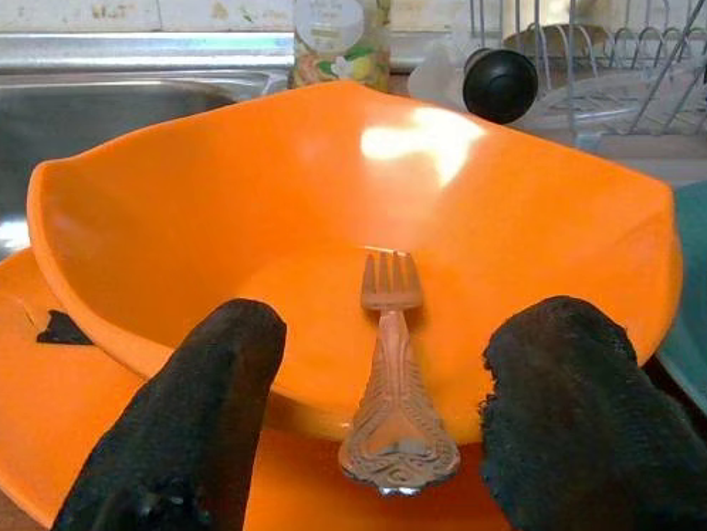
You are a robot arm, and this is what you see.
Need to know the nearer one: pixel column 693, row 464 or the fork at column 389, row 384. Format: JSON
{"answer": "pixel column 693, row 464"}

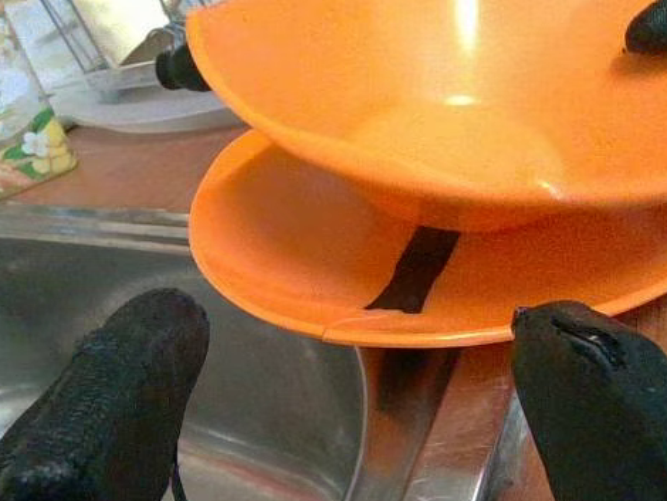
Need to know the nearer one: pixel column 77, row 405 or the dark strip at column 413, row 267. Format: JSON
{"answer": "pixel column 77, row 405"}

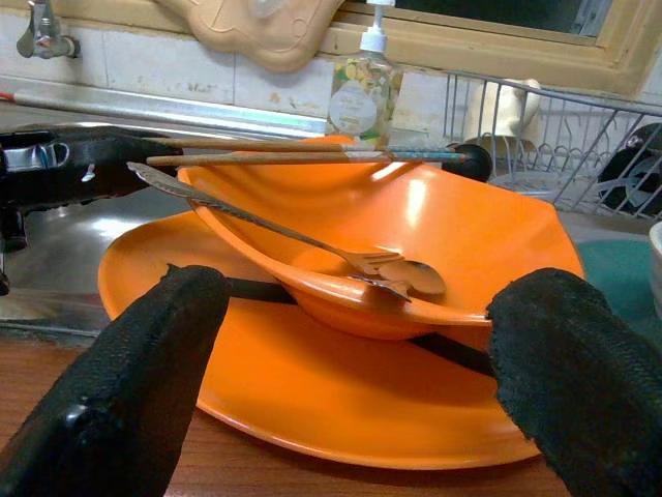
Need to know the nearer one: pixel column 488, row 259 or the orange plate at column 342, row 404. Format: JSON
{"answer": "orange plate at column 342, row 404"}

